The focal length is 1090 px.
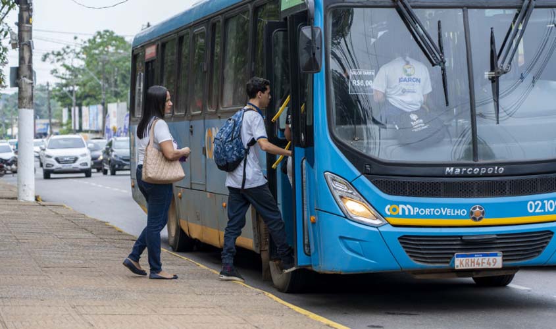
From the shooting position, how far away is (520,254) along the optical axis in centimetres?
841

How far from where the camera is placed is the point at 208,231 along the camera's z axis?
12.3m

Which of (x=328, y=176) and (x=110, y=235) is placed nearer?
(x=328, y=176)

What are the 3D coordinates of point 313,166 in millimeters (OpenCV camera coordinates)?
(280, 18, 8562)

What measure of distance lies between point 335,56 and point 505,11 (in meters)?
1.40

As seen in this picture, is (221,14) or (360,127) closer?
(360,127)

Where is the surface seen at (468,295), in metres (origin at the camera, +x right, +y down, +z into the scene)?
(1.73, 1.19, 9.89)

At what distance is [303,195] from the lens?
8.84 m

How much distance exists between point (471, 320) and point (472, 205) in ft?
2.95

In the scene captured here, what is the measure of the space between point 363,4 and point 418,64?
64 cm

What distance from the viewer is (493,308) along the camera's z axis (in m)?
9.03

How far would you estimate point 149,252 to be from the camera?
1012cm

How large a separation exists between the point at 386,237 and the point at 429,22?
1743 millimetres

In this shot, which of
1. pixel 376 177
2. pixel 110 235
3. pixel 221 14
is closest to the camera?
pixel 376 177

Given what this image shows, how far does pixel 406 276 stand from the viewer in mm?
11500

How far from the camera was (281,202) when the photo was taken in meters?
9.65

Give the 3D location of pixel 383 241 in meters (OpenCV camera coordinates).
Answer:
(0.80, 0.58, 8.22)

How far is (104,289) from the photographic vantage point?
30.5 feet

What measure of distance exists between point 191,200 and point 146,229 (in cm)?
312

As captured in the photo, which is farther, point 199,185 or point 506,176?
point 199,185

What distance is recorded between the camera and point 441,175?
27.2 feet

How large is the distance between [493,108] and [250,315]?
8.15 ft

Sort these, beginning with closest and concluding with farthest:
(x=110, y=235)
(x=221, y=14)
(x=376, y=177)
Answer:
(x=376, y=177), (x=221, y=14), (x=110, y=235)
